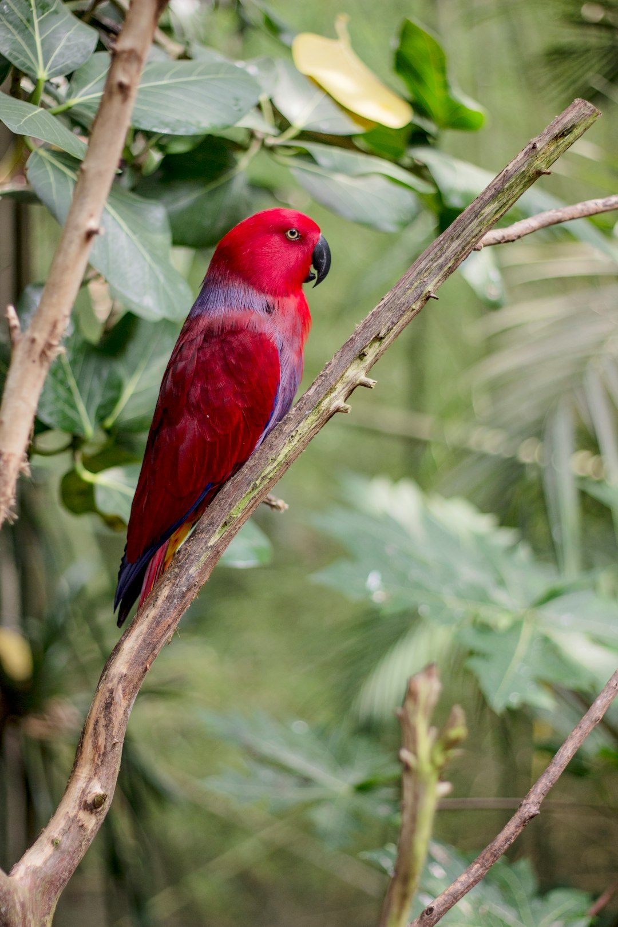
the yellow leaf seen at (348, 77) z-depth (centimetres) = 89.7
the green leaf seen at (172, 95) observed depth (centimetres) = 76.7
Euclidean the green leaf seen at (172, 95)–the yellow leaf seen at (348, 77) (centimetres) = 20.4
